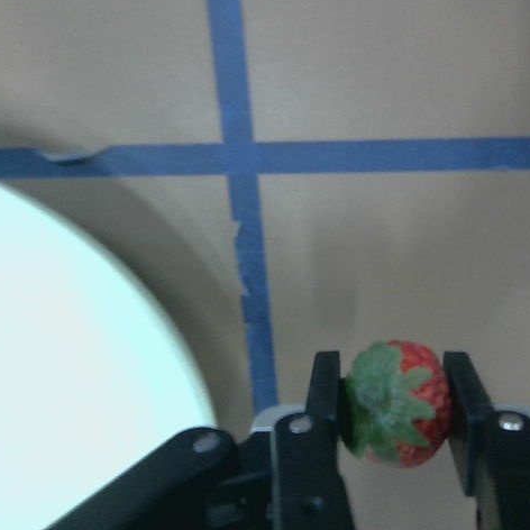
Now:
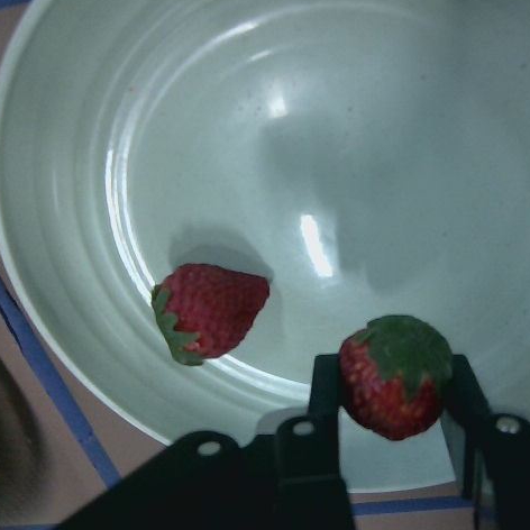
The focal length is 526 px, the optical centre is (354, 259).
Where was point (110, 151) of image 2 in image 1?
out of view
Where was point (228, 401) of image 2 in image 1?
out of view
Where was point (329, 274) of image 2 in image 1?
out of view
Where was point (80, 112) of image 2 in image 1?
out of view
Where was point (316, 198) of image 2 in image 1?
out of view
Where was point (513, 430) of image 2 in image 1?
on the gripper
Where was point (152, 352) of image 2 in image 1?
out of view
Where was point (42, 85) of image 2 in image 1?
out of view
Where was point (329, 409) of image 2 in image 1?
on the gripper
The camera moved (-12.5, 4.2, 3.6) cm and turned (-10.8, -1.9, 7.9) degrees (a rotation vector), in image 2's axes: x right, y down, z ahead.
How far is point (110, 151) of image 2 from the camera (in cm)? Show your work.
Same point in image 1: out of view, so can't triangulate
Estimated depth ≈ 15.0 cm
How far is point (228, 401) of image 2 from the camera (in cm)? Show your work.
Same point in image 1: out of view, so can't triangulate
Estimated depth ≈ 20.0 cm
